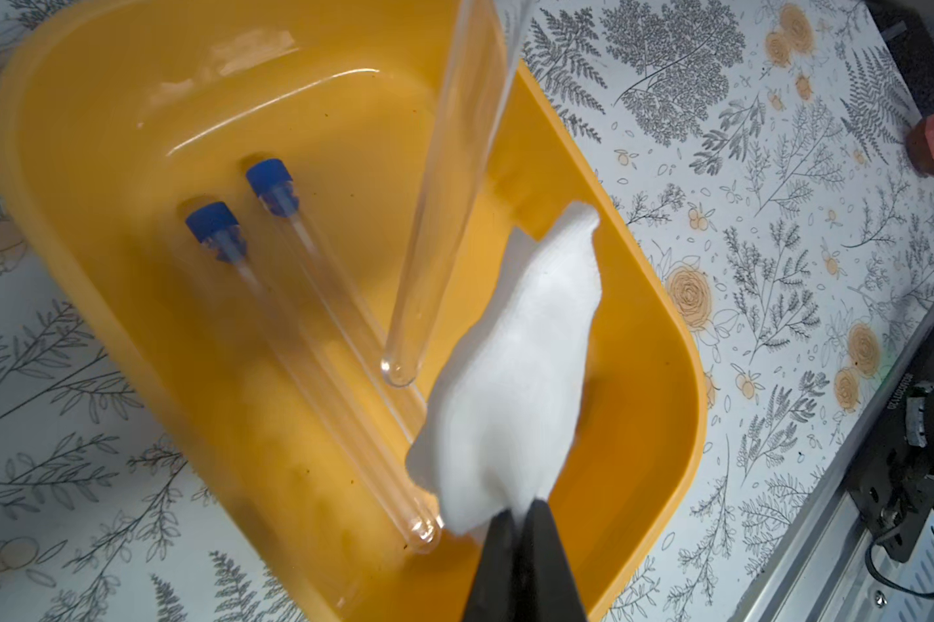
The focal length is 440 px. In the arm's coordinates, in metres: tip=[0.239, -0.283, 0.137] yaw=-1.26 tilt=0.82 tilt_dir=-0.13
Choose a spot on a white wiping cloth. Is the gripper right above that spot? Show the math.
White wiping cloth: at (476, 461)
Going straight down, the gripper lands at: (409, 455)
Gap right in the picture ≈ -0.011 m (as if seen from straight overhead; perspective puts the point's pixel right of the landing spot)
Gap up in the picture ≈ 0.012 m
Picture right, in the arm's axes = (cos(yaw), sin(yaw)) = (cos(-1.26), sin(-1.26)) = (0.306, -0.952)
Picture up, in the arm's axes = (-sin(yaw), cos(yaw)) = (0.952, 0.306)
Move = gap right · picture right + gap up · picture up = -0.011 · (0.306, -0.952) + 0.012 · (0.952, 0.306) = (0.008, 0.014) m
Goal = tip + move = (0.239, -0.283) + (0.008, 0.014) = (0.247, -0.269) m
Length of the move = √(0.008² + 0.014²) = 0.016 m
Lined up (within 0.02 m)? 0.016 < 0.02, so yes
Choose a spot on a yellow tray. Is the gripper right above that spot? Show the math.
Yellow tray: at (279, 48)
Going straight down, the gripper lands at: (409, 455)
Gap right in the picture ≈ -0.067 m
Gap up in the picture ≈ 0.152 m
Picture right, in the arm's axes = (cos(yaw), sin(yaw)) = (cos(-1.26), sin(-1.26)) = (0.306, -0.952)
Picture up, in the arm's axes = (-sin(yaw), cos(yaw)) = (0.952, 0.306)
Move = gap right · picture right + gap up · picture up = -0.067 · (0.306, -0.952) + 0.152 · (0.952, 0.306) = (0.124, 0.110) m
Goal = tip + move = (0.239, -0.283) + (0.124, 0.110) = (0.363, -0.173) m
Length of the move = √(0.124² + 0.110²) = 0.166 m
Lined up (within 0.02 m)? 0.166 ≥ 0.02, so no
